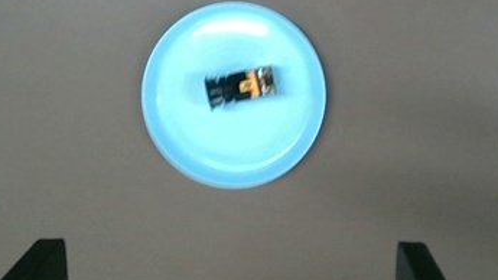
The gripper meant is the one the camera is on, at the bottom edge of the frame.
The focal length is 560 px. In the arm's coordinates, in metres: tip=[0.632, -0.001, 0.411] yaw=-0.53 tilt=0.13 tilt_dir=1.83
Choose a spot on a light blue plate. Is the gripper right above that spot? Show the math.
Light blue plate: at (241, 145)
Where the gripper would land: (295, 122)
Offset right in the image ≈ -0.055 m
Offset up in the image ≈ -0.022 m
Image right, in the arm's axes = (cos(yaw), sin(yaw)) = (cos(-0.53), sin(-0.53)) = (0.863, -0.506)
Image up, in the arm's axes = (-sin(yaw), cos(yaw)) = (0.506, 0.863)
Move = offset right · image right + offset up · image up = -0.055 · (0.863, -0.506) + (-0.022) · (0.506, 0.863) = (-0.059, 0.009) m
New position = tip + move = (0.632, -0.001) + (-0.059, 0.009) = (0.573, 0.008) m
Length of the move = √((-0.059)² + 0.009²) = 0.060 m
Lined up (within 0.02 m)? 0.060 ≥ 0.02, so no
